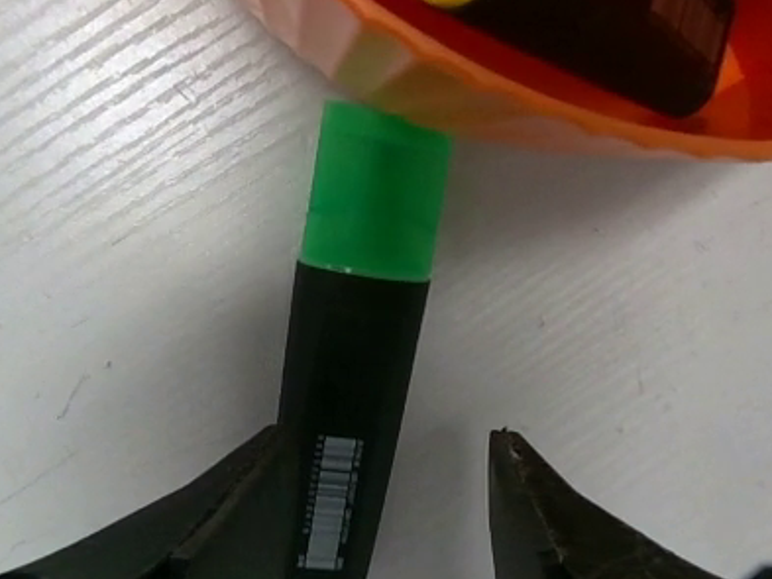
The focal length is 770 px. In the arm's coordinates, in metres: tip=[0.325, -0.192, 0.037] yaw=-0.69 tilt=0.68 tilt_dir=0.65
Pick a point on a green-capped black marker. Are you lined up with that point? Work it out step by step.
Green-capped black marker: at (378, 195)
Spot straight below the gripper: (380, 424)
Offset right in the picture ≈ 0.000 m
Offset up in the picture ≈ 0.048 m
Picture right, in the arm's axes = (cos(yaw), sin(yaw)) = (cos(-0.69), sin(-0.69)) = (0.771, -0.637)
Picture up, in the arm's axes = (-sin(yaw), cos(yaw)) = (0.637, 0.771)
Move = offset right * picture right + offset up * picture up = 0.000 * (0.771, -0.637) + 0.048 * (0.637, 0.771) = (0.031, 0.037) m
Goal = tip + move = (0.325, -0.192) + (0.031, 0.037) = (0.356, -0.155) m
Distance to move = sqrt(0.031^2 + 0.037^2) = 0.048 m
Lined up (within 0.02 m)? 0.048 >= 0.02, so no
